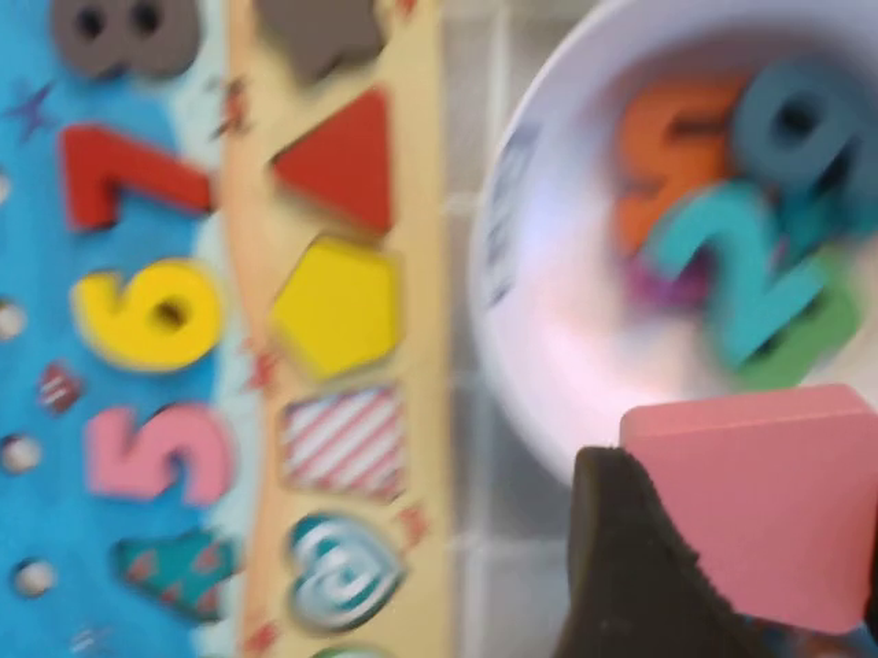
Please provide the camera-relative position of the yellow pentagon as an (x, y, z) triple in metres, using the convention x right, y down, z forward. [-0.028, -0.008, 0.224]
What are the camera-frame x, y, z coordinates of the teal heart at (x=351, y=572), in metres? The axes are x right, y down, z forward. [-0.026, 0.069, 0.246]
